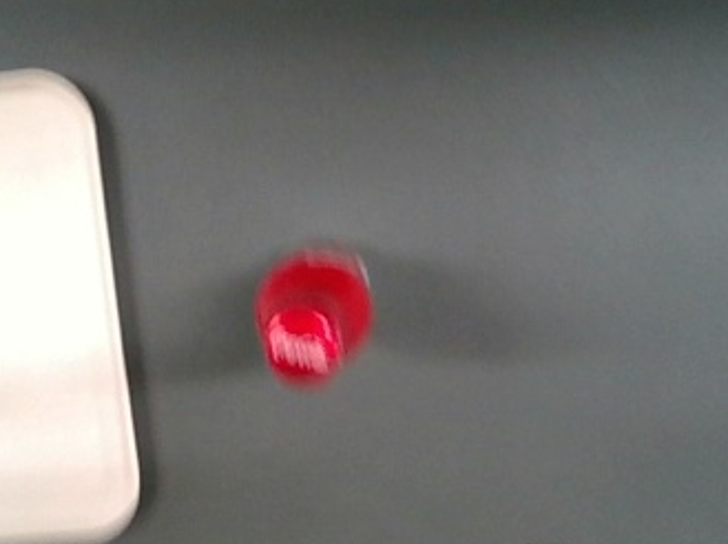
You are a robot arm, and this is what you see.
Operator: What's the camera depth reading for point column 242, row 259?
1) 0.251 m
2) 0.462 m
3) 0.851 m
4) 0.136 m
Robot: 2
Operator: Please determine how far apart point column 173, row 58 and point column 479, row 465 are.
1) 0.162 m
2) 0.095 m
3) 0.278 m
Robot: 3
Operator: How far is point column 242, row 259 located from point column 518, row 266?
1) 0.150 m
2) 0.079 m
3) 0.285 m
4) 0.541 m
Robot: 1
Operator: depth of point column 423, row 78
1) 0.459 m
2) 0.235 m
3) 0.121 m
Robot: 1
